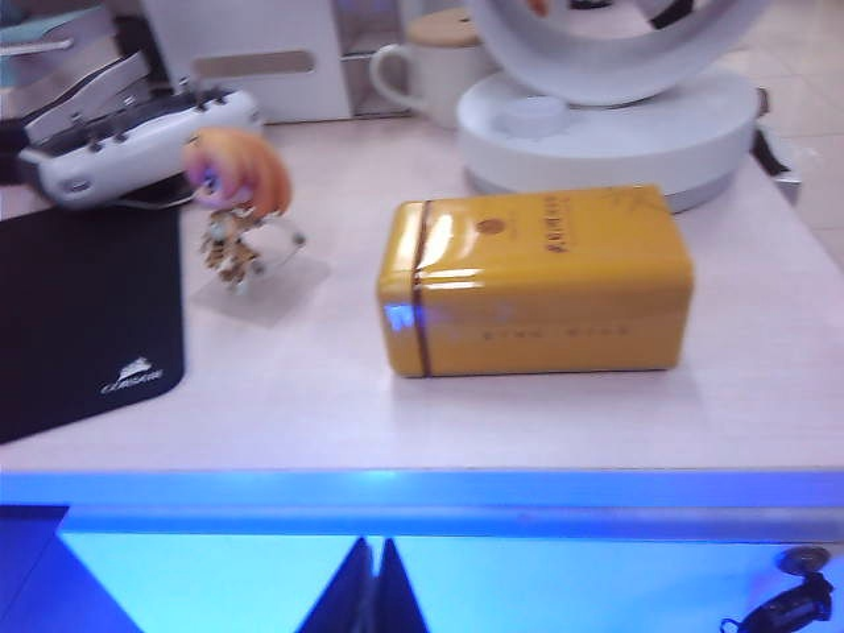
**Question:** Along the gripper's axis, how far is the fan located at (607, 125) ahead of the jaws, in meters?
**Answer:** About 0.33m

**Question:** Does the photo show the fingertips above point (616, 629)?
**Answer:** Yes

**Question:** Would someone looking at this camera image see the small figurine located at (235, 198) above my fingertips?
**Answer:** Yes

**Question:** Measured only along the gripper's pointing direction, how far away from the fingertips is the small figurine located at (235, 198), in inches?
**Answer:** About 9in

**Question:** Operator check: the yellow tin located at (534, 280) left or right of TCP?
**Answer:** Right

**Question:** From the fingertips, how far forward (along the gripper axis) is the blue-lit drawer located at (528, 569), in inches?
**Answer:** About 5in

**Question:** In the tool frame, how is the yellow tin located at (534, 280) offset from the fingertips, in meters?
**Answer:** Right 0.05m, down 0.04m and forward 0.16m

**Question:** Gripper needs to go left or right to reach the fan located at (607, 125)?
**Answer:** Right

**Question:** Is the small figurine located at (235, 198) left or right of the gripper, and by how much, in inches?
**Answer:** Left 4in

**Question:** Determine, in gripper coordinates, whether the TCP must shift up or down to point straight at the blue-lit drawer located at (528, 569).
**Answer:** Down

